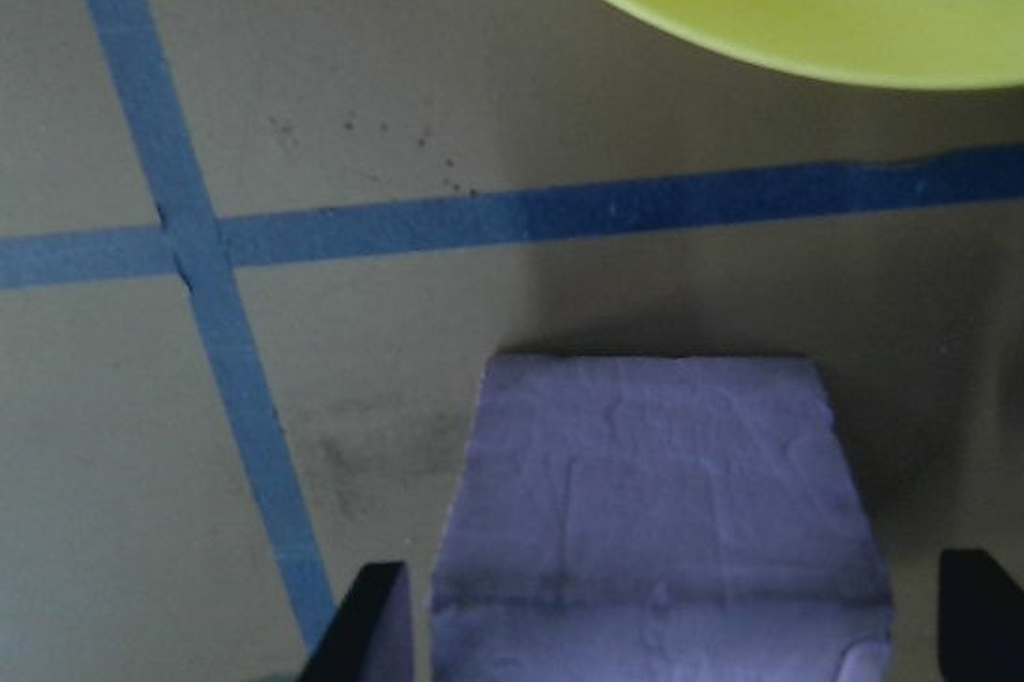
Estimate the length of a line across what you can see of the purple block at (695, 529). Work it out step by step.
Physical size ≈ 6.2 cm
Edge pixels: (448, 529), (869, 529)
Apparent size = 869 - 448 = 421 px
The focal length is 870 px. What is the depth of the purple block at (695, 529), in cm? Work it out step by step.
Depth = focal length * physical size / apparent size = 870 * 6.2 / 421 = 12.8 cm
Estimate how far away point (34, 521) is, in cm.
19.1
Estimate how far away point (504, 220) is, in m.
0.158
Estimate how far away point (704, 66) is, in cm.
14.5
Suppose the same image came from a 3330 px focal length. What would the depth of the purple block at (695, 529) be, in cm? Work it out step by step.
Depth = focal length * physical size / apparent size = 3330 * 6.2 / 421 = 49.0 cm
